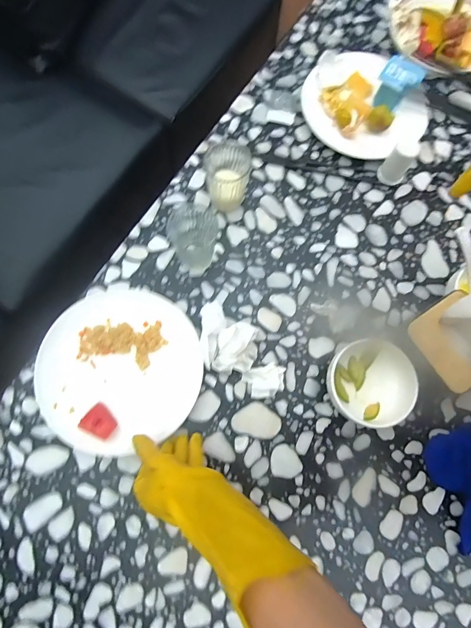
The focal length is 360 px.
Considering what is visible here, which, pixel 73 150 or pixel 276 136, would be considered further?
pixel 73 150

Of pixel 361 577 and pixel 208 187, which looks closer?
pixel 361 577

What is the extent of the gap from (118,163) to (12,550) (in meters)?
0.816

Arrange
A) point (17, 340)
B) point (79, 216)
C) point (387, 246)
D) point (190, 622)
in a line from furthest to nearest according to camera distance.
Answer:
point (79, 216), point (17, 340), point (387, 246), point (190, 622)

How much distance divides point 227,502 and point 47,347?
0.346 metres

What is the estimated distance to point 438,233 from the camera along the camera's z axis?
603 millimetres

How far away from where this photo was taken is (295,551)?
29.0 cm

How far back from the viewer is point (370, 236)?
1.960ft

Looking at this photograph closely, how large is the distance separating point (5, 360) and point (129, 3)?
0.954 m

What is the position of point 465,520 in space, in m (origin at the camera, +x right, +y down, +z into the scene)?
(0.313, 0.280, 0.486)

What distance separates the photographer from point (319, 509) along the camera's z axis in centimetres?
48.4

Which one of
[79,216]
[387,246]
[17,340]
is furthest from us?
[79,216]

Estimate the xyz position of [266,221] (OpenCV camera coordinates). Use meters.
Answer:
(0.052, -0.154, 0.596)

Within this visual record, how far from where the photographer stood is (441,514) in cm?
48.8

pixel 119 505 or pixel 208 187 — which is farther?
pixel 208 187

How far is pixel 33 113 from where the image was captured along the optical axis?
0.845 m

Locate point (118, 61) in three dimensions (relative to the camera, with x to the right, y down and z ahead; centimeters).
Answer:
(-30.0, -64.9, 92.0)

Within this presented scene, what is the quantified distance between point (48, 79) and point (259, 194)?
67.6 centimetres

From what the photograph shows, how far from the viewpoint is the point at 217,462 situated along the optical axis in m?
0.490

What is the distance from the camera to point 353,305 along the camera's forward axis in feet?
1.806

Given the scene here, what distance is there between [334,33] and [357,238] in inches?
17.59

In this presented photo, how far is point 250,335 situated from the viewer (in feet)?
1.676

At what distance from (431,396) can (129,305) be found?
1.541 feet
